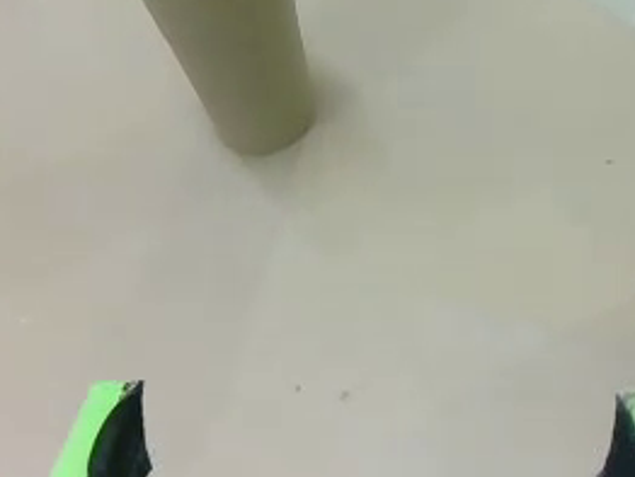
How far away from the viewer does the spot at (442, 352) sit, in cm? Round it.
Roughly 46 centimeters

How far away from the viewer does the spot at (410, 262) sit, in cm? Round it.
Roughly 49 centimeters

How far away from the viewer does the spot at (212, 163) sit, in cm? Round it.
Roughly 55 centimeters

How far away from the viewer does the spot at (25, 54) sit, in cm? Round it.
Roughly 64 centimeters

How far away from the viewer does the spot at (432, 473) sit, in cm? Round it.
Roughly 43 centimeters

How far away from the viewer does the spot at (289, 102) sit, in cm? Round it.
Roughly 52 centimeters

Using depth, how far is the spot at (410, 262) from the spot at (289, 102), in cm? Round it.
Roughly 12 centimeters

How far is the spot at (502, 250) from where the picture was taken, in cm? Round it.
Roughly 49 centimeters

